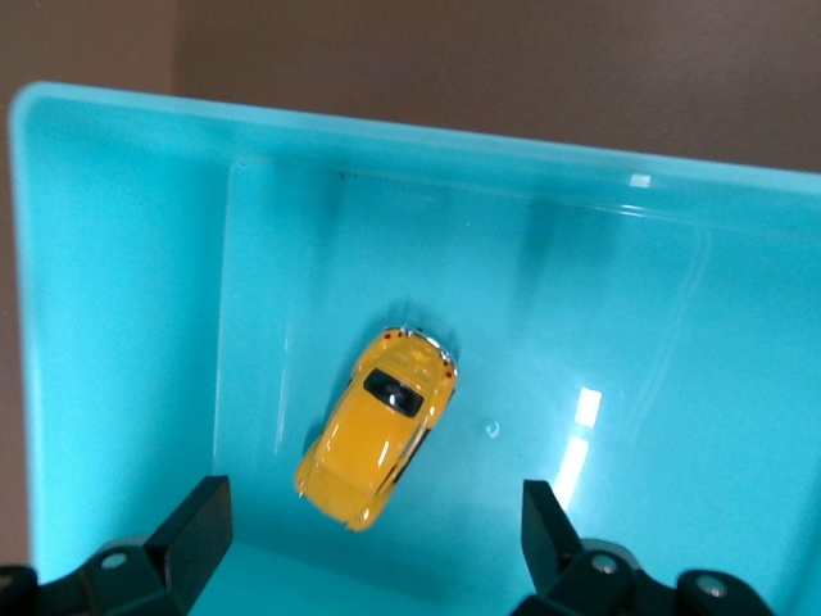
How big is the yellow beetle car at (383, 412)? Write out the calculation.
Physical size ~ 9.7 cm
Opposite edges: (324, 512), (429, 337)
Size in pixels = sqrt((429 - 324)**2 + (512 - 337)**2) = 204 px
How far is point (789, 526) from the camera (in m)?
0.216
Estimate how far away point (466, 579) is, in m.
0.259
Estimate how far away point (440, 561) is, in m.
0.261
